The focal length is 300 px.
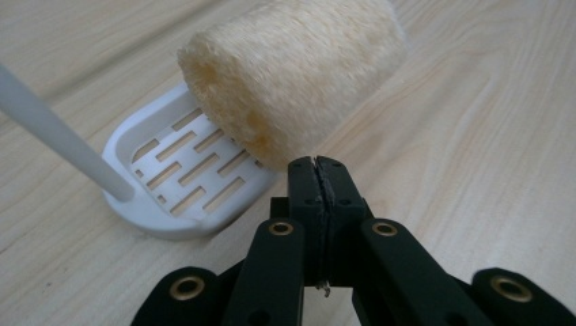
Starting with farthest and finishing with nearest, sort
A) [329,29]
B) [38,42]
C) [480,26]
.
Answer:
1. [480,26]
2. [38,42]
3. [329,29]

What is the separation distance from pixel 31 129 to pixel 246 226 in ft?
0.269

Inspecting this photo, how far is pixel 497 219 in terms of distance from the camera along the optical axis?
13.7 cm

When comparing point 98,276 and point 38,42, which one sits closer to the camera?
point 98,276

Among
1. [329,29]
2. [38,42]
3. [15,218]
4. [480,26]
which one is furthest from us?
[480,26]

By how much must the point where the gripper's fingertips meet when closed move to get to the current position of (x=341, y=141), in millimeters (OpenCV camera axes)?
(18, -18, 40)

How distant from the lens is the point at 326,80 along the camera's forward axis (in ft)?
0.350

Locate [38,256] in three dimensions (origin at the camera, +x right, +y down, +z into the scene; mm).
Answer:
(-103, 38, 121)

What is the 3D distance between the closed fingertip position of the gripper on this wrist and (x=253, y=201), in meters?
0.036

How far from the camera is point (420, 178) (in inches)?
5.71

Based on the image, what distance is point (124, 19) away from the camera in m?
0.191

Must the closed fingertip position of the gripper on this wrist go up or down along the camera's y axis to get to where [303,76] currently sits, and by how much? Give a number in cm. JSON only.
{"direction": "up", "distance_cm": 3.7}

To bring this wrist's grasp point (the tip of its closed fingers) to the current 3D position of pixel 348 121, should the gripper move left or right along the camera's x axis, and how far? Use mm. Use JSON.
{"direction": "right", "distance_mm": 23}

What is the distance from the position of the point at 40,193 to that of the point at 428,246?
177mm

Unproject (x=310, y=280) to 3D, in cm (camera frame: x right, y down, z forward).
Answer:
(0.6, 3.2, 8.0)

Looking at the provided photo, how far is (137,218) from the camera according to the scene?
11.5 centimetres

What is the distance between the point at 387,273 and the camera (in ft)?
0.188

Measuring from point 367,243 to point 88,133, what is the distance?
0.149 metres

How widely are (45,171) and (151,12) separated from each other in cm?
12.1

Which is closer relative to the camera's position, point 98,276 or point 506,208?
point 98,276

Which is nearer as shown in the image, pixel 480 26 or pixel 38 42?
pixel 38 42

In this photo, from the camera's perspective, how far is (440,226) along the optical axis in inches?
5.28

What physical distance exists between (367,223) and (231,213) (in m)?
0.073

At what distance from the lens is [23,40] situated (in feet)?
0.587

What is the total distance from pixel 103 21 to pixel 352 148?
0.585ft

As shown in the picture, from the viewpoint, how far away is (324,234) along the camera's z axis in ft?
0.259

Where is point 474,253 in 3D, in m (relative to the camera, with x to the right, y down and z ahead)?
(0.082, 0.040, 0.129)
